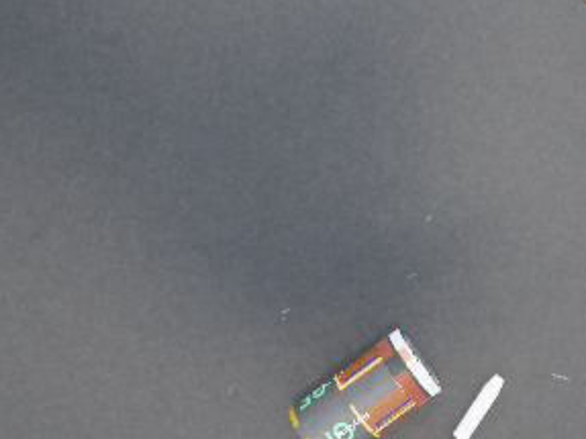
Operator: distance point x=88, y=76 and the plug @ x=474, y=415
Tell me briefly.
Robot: About 23.7 cm, straight-line.
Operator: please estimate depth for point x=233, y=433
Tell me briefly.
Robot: Somewhere near 45.7 cm.
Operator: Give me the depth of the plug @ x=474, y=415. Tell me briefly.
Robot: Approximately 44.0 cm.
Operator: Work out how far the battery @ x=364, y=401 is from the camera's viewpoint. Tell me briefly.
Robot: 41.8 cm.
